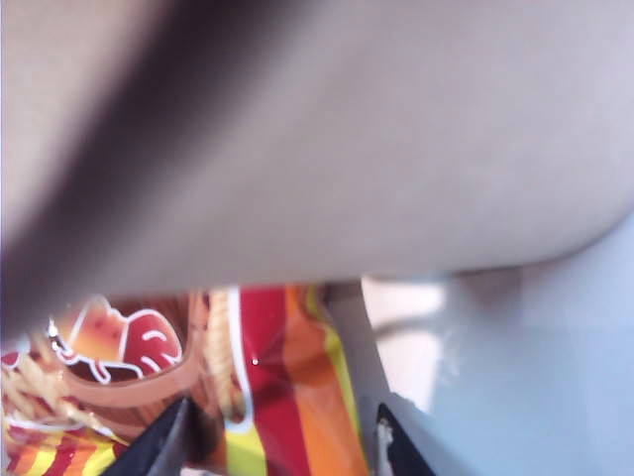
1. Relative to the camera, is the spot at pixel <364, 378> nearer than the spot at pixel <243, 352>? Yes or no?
No
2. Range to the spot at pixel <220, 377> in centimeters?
9.2 centimeters
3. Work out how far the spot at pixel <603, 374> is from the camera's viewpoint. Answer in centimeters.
8.2 centimeters
